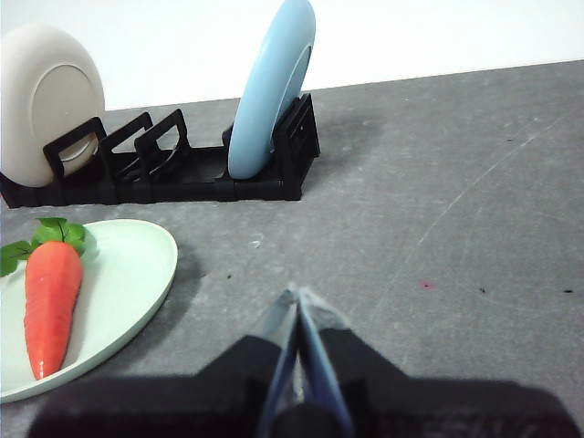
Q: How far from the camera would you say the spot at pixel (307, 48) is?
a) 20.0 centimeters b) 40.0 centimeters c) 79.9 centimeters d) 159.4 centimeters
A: b
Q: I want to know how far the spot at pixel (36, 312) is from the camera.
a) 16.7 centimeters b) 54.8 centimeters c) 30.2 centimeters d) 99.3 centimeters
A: c
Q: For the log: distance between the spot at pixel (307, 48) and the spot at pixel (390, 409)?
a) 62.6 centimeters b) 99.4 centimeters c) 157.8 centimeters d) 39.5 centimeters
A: d
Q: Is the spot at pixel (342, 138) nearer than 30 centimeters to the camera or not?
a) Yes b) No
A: b
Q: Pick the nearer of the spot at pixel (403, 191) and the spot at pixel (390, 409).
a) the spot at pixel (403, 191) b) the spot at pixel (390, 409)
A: b
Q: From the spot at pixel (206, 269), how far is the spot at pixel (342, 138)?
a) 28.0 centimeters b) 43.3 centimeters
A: a
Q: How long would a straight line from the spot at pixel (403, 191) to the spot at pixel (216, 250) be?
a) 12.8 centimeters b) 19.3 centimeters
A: b
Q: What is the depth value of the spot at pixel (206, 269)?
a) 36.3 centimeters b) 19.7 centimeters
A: a
